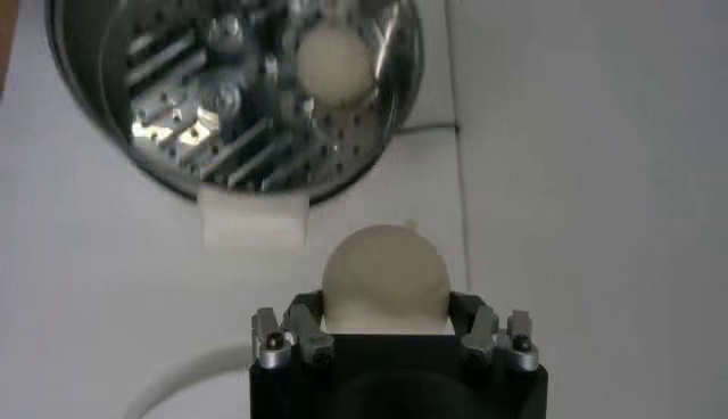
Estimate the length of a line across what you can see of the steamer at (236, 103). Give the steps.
True span ≈ 25.6 cm
Opposite edges: (79, 103), (414, 103)
Apparent span = 414 - 79 = 335 px
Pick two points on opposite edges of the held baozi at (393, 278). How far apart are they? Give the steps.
True span ≈ 7.7 cm
Opposite edges: (323, 277), (449, 280)
Apparent span = sqrt((449 - 323)^2 + (280 - 277)^2) = 126 px
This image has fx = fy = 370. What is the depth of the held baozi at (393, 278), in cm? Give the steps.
Depth = focal length * true span / apparent span = 370 * 7.7 / 126 = 22.6 cm
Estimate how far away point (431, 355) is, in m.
0.151
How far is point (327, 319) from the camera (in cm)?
22.6
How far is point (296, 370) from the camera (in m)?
0.141
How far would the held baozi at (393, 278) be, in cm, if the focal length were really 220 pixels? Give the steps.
Depth = focal length * true span / apparent span = 220 * 7.7 / 126 = 13.4 cm
